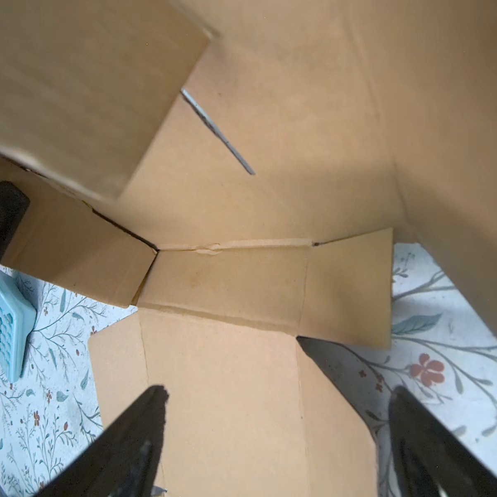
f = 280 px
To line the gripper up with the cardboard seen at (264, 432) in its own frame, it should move 1 cm left and 7 cm down.
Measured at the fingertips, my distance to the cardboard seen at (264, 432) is 8 cm.
